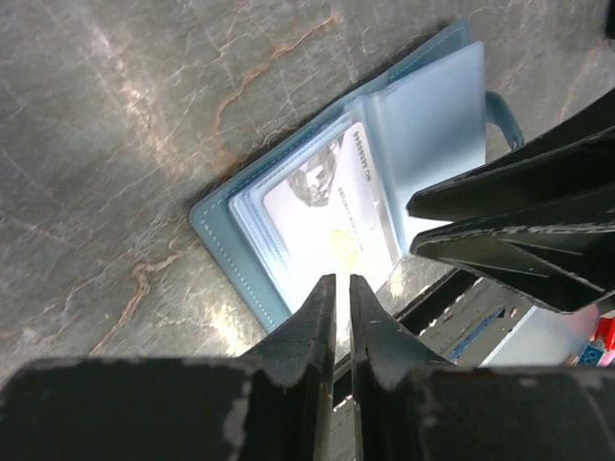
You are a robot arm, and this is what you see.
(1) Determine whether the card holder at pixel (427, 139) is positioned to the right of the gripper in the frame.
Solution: Yes
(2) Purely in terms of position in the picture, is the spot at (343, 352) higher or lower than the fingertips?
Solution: Lower
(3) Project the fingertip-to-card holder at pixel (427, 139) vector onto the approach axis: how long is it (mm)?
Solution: 78 mm
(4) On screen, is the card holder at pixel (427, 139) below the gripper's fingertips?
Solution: No
